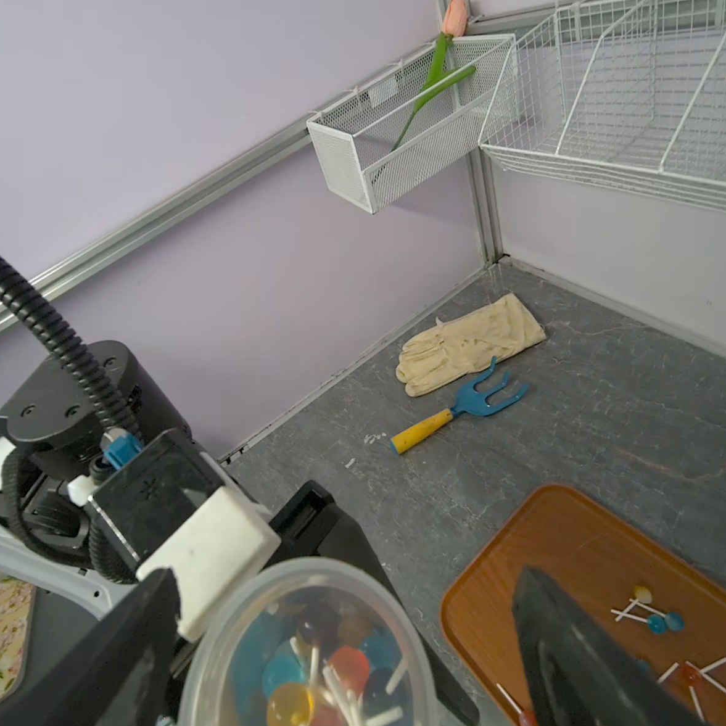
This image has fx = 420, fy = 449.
What length does the cream fabric glove at (452, 350) have? ~9.6 inches
